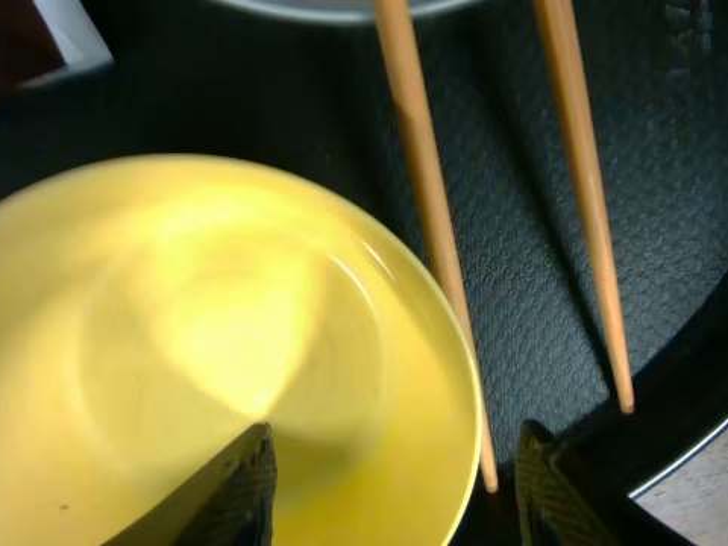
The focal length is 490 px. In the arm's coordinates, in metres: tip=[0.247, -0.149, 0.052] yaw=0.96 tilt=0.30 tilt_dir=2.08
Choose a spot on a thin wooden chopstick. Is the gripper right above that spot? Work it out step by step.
Thin wooden chopstick: at (393, 21)
Going straight down, the gripper lands at: (373, 353)
Gap right in the image: about 0.003 m
Gap up in the image: about 0.088 m
Image right, in the arm's axes = (cos(yaw), sin(yaw)) = (cos(0.96), sin(0.96)) = (0.574, 0.819)
Image up, in the arm's axes = (-sin(yaw), cos(yaw)) = (-0.819, 0.574)
Move = gap right * image right + gap up * image up = 0.003 * (0.574, 0.819) + 0.088 * (-0.819, 0.574) = (-0.070, 0.053) m
Goal = tip + move = (0.247, -0.149) + (-0.070, 0.053) = (0.177, -0.096) m
Distance to move = sqrt((-0.070)^2 + 0.053^2) = 0.088 m
Lined up (within 0.02 m)? 0.088 >= 0.02, so no
